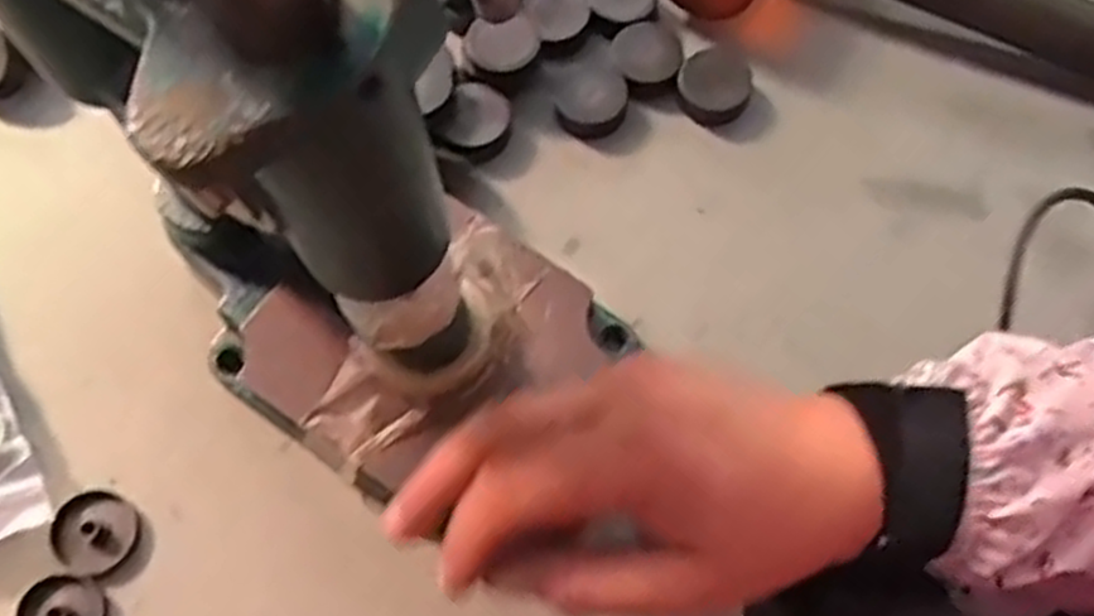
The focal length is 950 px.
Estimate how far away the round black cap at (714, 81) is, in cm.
43.2
